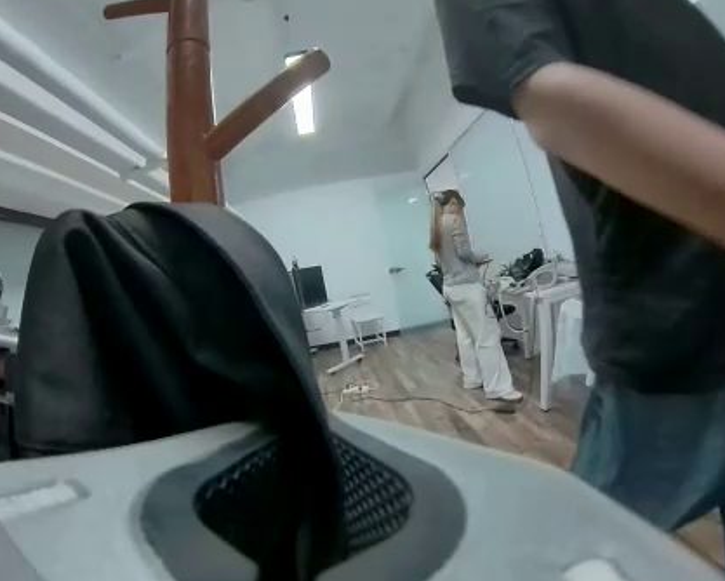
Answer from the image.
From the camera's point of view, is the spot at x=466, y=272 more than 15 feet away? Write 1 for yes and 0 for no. 0
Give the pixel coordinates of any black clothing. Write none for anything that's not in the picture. x=164, y=352
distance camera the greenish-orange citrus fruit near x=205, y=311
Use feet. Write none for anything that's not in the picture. none
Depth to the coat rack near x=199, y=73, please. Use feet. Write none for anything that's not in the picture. about 0.4 feet
